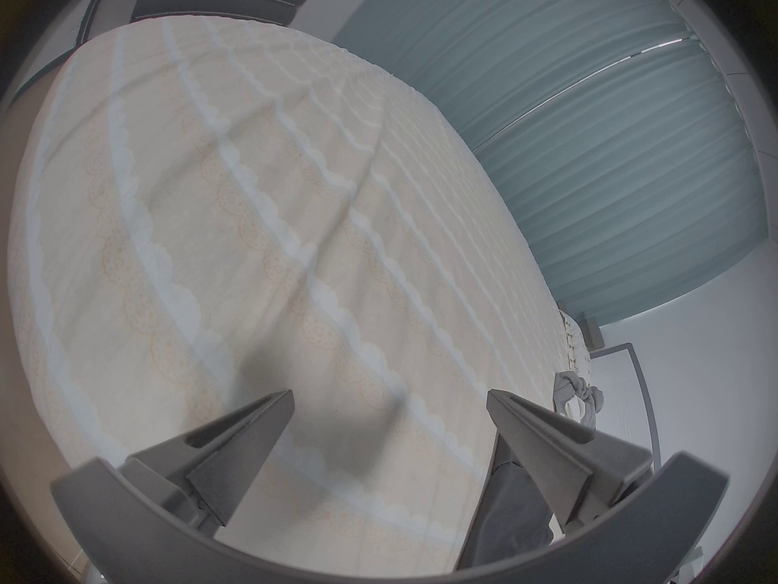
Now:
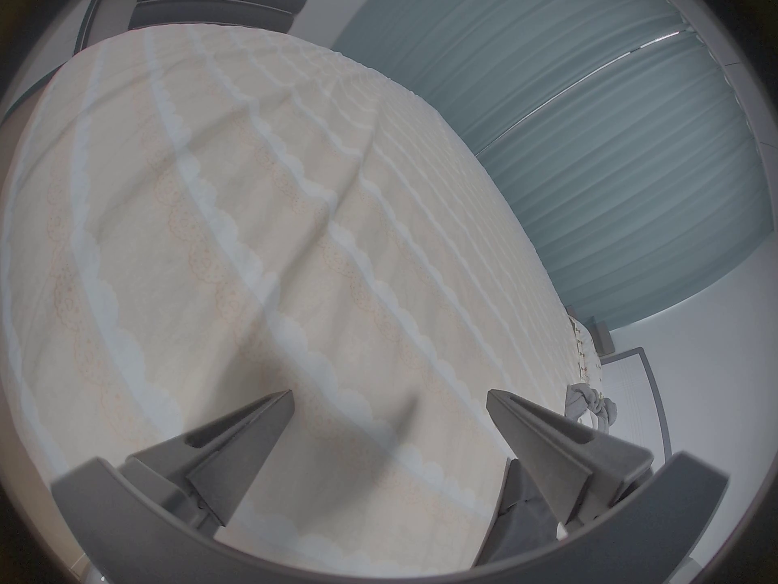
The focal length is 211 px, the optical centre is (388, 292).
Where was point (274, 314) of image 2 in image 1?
[311, 277]
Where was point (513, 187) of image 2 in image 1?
[508, 183]
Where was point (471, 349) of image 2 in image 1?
[466, 323]
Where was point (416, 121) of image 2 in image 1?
[417, 118]
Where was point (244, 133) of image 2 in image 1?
[273, 126]
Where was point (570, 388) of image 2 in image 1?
[558, 375]
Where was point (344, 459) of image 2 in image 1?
[365, 400]
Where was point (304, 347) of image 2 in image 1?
[334, 305]
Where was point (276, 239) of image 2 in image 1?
[309, 219]
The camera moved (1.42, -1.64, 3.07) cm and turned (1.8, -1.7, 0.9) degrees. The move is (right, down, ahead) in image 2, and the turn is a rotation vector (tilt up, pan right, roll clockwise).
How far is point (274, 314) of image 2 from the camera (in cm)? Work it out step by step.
Same point in image 1: (311, 277)
Lens distortion: too large to triangulate
Estimated depth ≈ 10.3 cm
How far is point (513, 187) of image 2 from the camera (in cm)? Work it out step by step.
Same point in image 1: (508, 183)
Lens distortion: too large to triangulate
Estimated depth ≈ 119.0 cm
